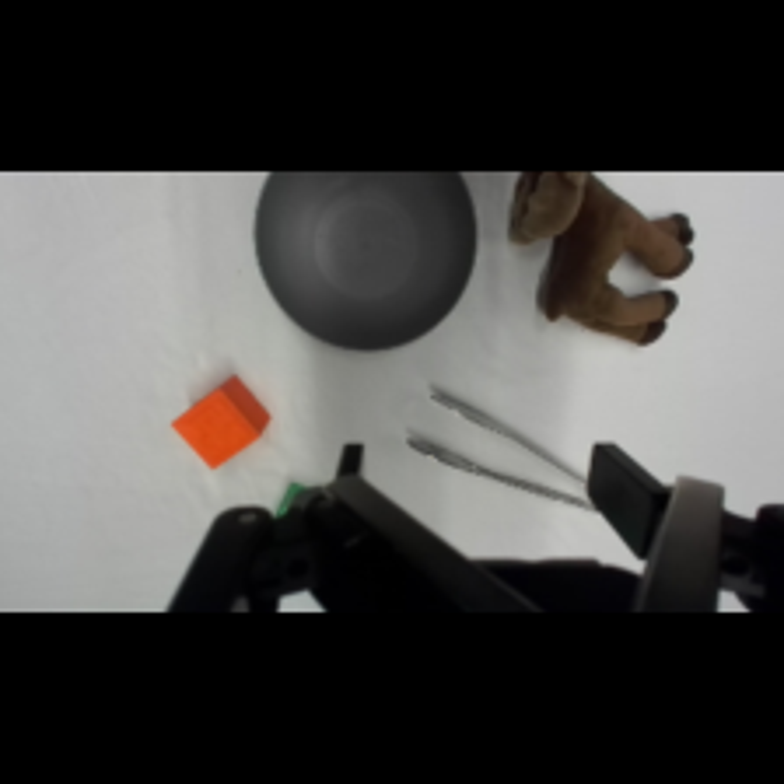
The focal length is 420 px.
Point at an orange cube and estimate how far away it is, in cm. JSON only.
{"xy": [222, 421], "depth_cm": 37.7}
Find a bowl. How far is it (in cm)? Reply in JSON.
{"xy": [365, 257], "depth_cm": 39.3}
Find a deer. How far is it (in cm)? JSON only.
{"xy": [596, 264], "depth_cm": 36.4}
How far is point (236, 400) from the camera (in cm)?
38.3
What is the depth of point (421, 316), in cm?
37.4
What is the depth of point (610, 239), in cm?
35.7
